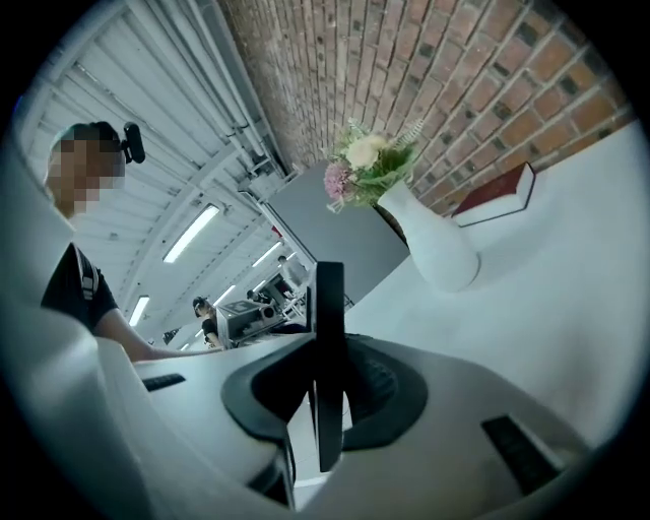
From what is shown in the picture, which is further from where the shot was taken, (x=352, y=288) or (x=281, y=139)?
(x=281, y=139)

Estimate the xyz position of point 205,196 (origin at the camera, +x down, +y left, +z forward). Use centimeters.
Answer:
(-86.9, 178.8, 189.3)

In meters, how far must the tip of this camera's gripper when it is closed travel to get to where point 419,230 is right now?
0.21

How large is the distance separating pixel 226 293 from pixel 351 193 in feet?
15.32

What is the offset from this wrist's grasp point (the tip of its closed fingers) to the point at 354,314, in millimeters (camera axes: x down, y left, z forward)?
(148, -110, 377)

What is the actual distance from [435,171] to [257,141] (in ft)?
5.87

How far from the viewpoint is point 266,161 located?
5.984 feet

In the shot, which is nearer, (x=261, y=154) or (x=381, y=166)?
(x=381, y=166)

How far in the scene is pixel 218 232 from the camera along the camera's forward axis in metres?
2.81

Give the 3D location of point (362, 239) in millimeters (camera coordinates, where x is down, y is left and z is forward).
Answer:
(-89, -228, 896)

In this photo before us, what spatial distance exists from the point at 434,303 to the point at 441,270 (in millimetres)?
68

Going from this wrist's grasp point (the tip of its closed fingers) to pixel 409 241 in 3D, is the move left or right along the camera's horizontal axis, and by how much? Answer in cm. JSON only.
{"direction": "right", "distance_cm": 15.3}

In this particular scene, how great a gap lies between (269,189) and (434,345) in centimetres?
276.8

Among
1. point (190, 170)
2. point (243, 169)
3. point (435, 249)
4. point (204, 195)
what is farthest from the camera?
point (243, 169)

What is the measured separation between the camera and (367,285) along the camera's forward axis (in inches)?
34.29

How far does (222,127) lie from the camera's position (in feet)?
3.36

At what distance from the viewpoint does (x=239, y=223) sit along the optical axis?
3125 millimetres

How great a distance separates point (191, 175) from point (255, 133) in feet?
3.40

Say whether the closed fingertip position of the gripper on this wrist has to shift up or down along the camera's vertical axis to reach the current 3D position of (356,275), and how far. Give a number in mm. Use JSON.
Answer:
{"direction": "down", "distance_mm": 75}

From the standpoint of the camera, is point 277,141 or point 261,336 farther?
point 277,141

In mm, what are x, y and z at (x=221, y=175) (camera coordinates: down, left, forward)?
(-1158, 1498, 1855)

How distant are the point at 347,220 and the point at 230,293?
420.4cm

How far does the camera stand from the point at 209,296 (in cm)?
353.7

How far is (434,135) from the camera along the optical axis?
354 millimetres

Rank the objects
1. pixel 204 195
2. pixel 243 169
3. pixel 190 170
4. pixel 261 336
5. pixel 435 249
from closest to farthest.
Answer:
pixel 261 336
pixel 435 249
pixel 190 170
pixel 204 195
pixel 243 169

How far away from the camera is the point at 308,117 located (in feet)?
2.61

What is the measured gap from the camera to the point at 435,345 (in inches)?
6.32
